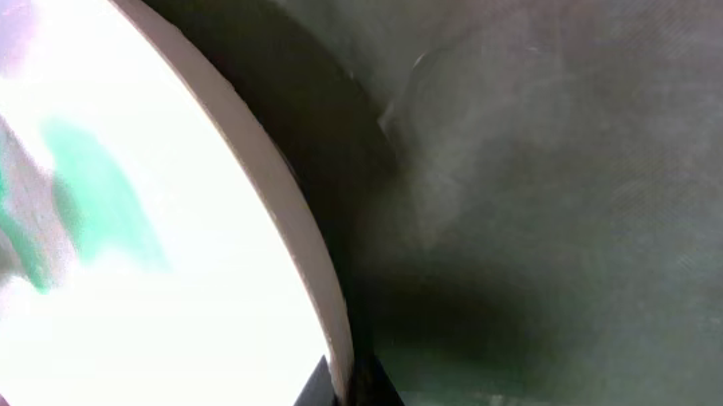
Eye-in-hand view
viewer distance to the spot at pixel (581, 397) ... 7.7 centimetres.
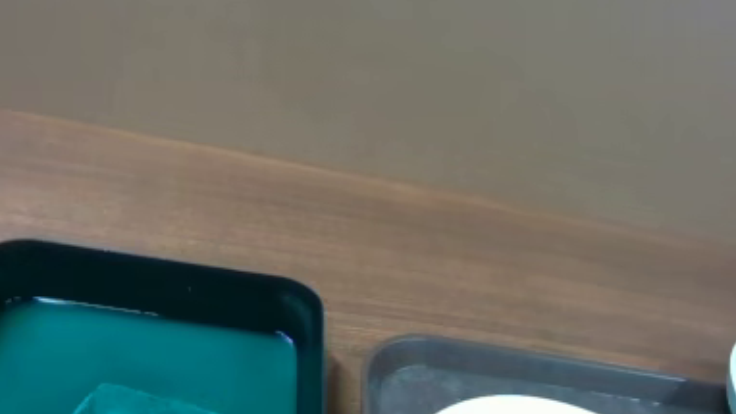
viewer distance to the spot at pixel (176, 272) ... 34.8 centimetres.
